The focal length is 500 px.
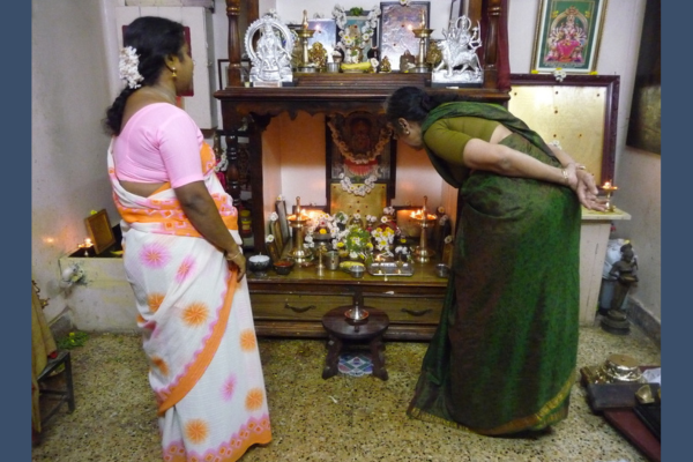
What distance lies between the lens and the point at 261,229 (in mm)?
2975

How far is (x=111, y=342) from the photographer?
9.45 feet

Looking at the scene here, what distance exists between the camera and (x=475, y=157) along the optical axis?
178 centimetres

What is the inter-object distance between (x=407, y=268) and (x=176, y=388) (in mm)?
1567

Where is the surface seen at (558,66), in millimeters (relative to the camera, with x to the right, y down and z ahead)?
(1343, -1043, 3176)

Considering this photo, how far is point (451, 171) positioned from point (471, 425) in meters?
1.08

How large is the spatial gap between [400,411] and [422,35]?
1958mm

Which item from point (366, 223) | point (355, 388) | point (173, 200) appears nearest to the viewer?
point (173, 200)

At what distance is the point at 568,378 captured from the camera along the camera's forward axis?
204 centimetres

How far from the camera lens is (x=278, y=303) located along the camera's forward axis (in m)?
2.89

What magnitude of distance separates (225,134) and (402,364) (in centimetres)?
155

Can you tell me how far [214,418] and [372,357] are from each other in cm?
94

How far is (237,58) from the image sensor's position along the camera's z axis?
8.72 ft

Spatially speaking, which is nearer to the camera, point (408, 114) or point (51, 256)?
point (408, 114)

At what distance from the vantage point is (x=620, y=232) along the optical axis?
11.0 ft

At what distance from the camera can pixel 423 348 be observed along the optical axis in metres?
2.83

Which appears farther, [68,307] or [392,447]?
[68,307]

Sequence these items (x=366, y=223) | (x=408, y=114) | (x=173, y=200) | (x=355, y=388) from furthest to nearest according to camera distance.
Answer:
(x=366, y=223)
(x=355, y=388)
(x=408, y=114)
(x=173, y=200)

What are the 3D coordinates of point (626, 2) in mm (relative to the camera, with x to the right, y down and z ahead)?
(1731, -1410, 3098)

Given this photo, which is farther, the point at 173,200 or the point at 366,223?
the point at 366,223

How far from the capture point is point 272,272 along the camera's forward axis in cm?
294

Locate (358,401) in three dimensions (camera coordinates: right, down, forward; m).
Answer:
(0.06, 0.80, 2.37)

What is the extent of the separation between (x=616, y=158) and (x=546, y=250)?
1.93 m
